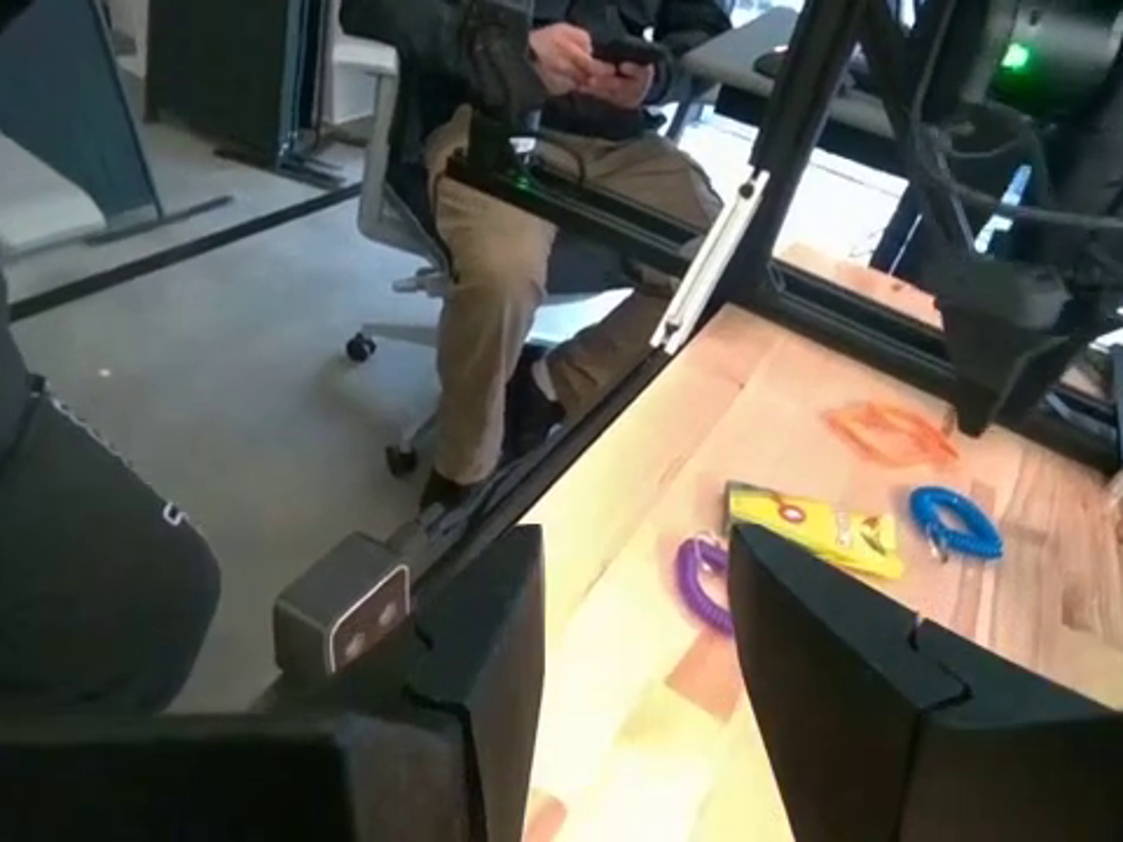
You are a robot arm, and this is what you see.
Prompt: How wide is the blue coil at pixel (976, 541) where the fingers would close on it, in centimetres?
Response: 5.4 cm

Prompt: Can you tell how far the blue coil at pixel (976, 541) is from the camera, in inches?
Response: 17.3 in

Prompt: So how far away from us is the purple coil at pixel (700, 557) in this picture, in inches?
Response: 15.2 in

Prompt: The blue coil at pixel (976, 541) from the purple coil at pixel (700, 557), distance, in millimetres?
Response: 178 mm

